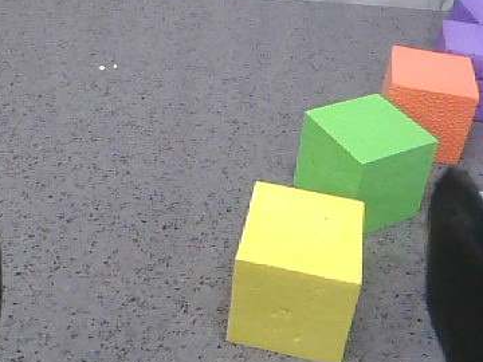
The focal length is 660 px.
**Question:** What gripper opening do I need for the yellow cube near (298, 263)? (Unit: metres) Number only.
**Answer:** 0.058

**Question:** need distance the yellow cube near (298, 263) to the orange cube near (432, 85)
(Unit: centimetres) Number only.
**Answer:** 20.8

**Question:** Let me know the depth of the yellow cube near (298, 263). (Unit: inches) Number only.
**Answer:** 12.2

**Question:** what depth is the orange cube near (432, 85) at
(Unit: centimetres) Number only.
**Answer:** 46.3

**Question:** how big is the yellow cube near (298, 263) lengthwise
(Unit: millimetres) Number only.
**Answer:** 82

